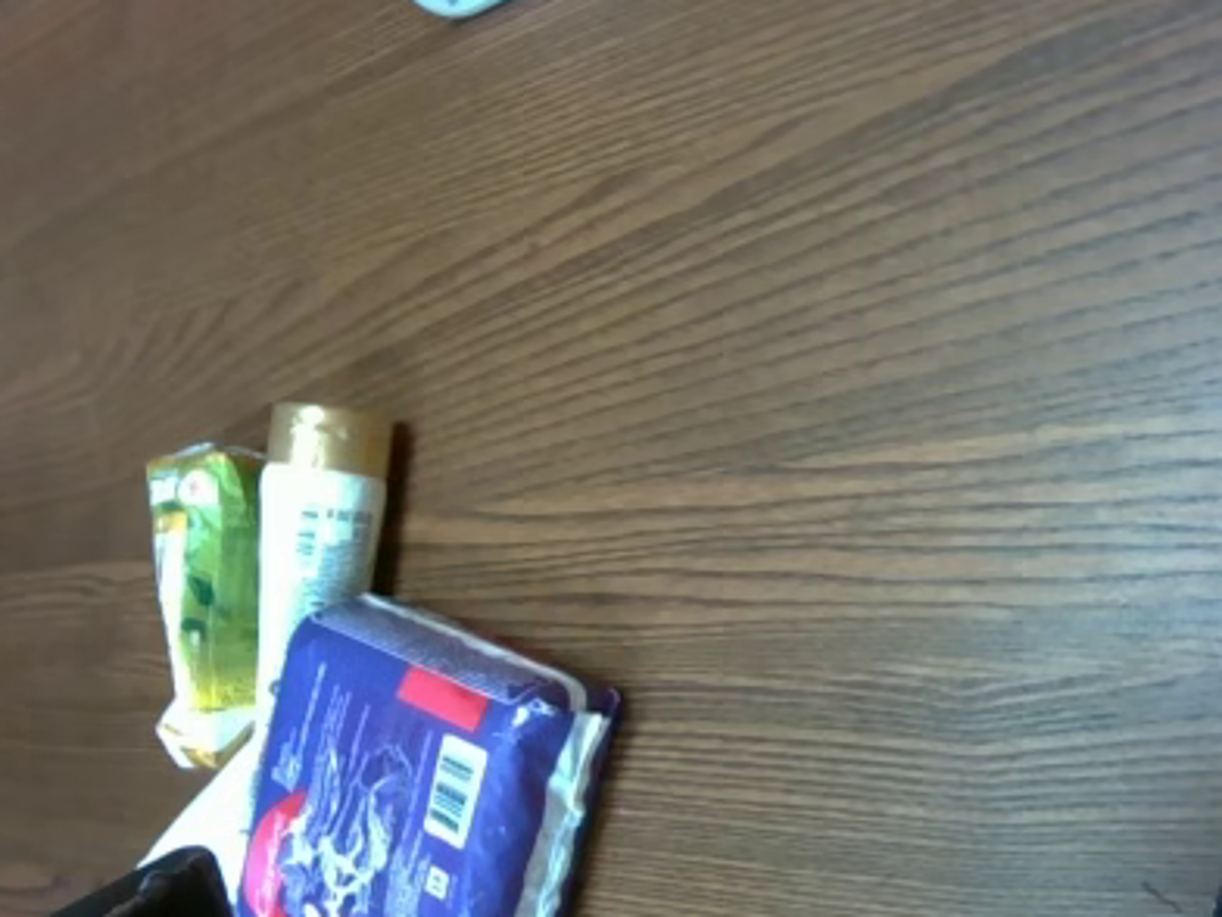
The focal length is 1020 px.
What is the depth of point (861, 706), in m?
0.319
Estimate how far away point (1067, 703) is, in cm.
28.9
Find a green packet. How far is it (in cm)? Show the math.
Location: (201, 478)
Edge pixels: (205, 444), (205, 765)
Size in pixels = 765 - 444 = 321 px
Physical size ≈ 13.4 cm
Distance = focal length * physical size / size in pixels = 1020 * 13.4 / 321 = 42.6 cm
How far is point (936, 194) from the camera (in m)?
0.320
